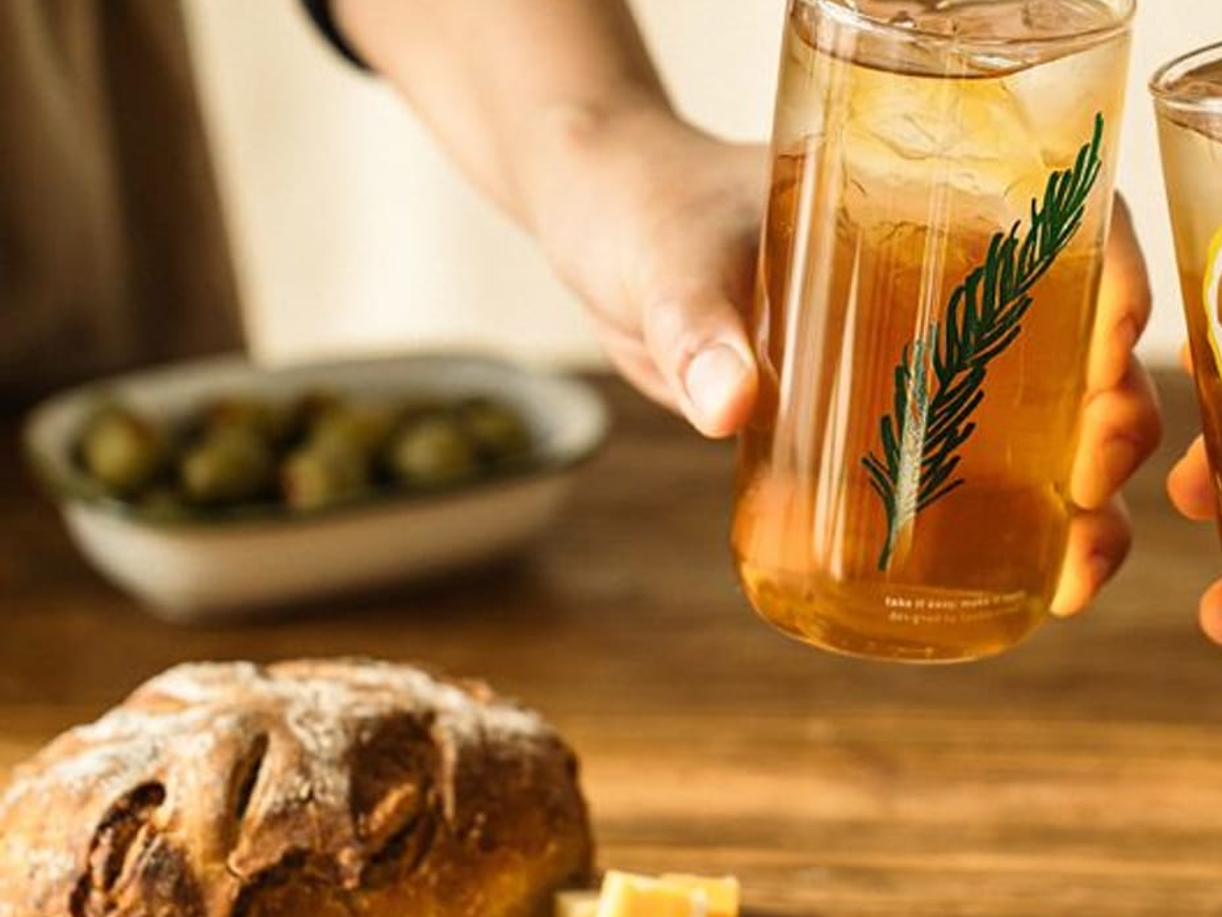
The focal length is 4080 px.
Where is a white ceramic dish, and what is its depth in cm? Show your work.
Location: (333, 532)
Opposite edges: (65, 515), (593, 453)
Span in the image = √((593 - 65)² + (515 - 453)²) = 532 px
True span ≈ 15.4 cm
Depth = focal length · true span / span in the image = 4080 · 15.4 / 532 = 118.1 cm
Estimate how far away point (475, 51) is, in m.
1.094
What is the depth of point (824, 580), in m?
0.857
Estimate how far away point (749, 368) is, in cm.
89.9
